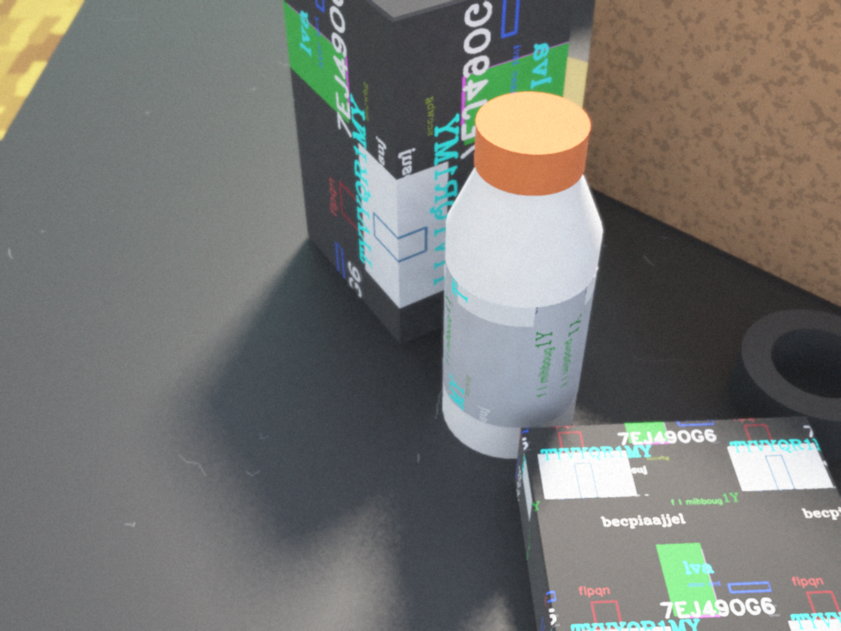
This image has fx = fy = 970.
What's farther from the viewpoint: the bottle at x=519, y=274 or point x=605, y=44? point x=605, y=44
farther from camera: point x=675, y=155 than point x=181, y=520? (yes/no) Yes
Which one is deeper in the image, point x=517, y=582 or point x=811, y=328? Looks like point x=811, y=328.
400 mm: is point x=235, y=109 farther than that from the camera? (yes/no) Yes
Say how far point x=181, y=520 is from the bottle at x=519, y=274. About 131 mm, straight-line.
